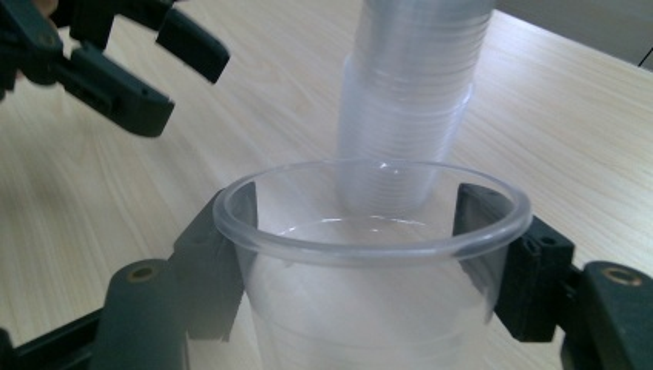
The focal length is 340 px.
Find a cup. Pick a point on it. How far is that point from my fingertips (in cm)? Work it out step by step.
Where the fingertips would meet: at (352, 204), depth ≈ 11.2 cm
Cup: at (373, 287), depth ≈ 6.1 cm
Ahead = object depth - fingertip depth = 6.1 - 11.2 = -5.1 cm
Right of the fingertips ≈ 0.0 cm
Down from the fingertips ≈ 1.2 cm
Straight-line distance = √(ahead² + right² + down²) = √((-5.1)² + 0.0² + 1.2²) = 5.2 cm
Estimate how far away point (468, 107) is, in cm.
31.7
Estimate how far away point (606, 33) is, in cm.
142.2
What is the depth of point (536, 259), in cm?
7.0
